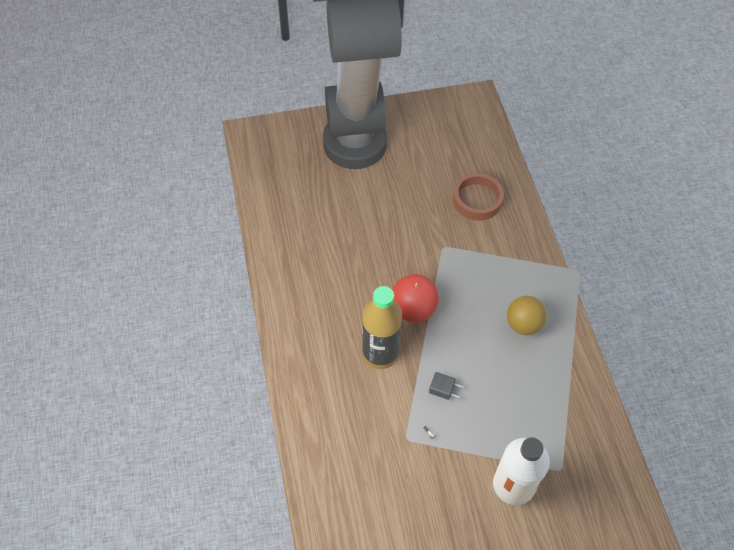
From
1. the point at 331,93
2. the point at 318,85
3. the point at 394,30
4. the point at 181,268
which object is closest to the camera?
the point at 394,30

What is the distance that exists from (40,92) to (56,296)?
0.765 meters

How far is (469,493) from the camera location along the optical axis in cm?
130.4

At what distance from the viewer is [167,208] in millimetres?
2457

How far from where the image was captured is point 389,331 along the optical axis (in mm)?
1302

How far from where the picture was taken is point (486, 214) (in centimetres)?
155.8

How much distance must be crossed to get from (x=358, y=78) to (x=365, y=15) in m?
0.145

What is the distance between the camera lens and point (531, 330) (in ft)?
4.614

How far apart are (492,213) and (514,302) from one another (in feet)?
0.705

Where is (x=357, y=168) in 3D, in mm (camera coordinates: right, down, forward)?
(-18, -202, 1625)

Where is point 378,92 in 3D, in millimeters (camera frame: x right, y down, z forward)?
(21, -329, 1537)

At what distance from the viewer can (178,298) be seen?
230.1cm

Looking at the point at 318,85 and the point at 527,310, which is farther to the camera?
the point at 318,85

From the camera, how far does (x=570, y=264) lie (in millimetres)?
2372

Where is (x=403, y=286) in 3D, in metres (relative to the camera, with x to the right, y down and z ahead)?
(0.061, 0.018, 1.412)

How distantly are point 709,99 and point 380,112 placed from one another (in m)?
1.600

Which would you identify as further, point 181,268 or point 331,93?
point 181,268

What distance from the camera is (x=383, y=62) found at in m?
2.772

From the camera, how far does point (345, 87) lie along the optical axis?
142.2cm

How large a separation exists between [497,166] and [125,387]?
1123 millimetres

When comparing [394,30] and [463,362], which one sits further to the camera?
[463,362]

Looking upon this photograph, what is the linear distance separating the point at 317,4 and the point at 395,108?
1353 millimetres

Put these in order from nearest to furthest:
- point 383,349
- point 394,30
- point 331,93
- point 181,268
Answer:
1. point 394,30
2. point 383,349
3. point 331,93
4. point 181,268
